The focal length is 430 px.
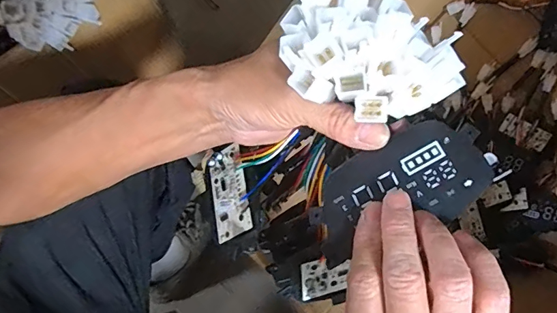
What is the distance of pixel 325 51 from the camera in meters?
0.235

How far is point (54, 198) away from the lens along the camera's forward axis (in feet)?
1.143

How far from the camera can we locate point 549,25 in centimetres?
67.9

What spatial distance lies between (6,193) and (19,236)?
10.7 cm

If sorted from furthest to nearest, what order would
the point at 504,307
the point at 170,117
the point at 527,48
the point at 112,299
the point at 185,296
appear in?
1. the point at 185,296
2. the point at 527,48
3. the point at 112,299
4. the point at 170,117
5. the point at 504,307

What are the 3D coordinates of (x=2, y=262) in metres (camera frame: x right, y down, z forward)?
(-0.266, 0.103, 0.441)

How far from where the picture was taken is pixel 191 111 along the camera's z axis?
30.1 centimetres

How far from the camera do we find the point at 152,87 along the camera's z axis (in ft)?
1.004

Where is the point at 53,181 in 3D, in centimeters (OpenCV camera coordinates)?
(-16.4, 1.8, 33.2)

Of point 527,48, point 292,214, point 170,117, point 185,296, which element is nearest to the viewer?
point 170,117

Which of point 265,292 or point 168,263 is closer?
point 168,263

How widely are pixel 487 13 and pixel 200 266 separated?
681 millimetres

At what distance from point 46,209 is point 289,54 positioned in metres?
0.243

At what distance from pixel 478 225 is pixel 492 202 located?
0.047 meters

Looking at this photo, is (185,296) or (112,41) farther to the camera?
(185,296)

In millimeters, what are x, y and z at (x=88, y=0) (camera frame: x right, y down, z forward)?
(-204, -169, 491)

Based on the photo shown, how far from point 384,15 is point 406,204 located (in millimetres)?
106

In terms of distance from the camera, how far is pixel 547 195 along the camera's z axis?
733 millimetres

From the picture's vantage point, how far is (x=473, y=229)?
74.8cm

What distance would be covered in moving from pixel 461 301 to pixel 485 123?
2.191 ft

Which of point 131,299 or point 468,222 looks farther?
point 468,222

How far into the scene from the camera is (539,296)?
0.638m

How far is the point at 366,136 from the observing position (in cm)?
25.8
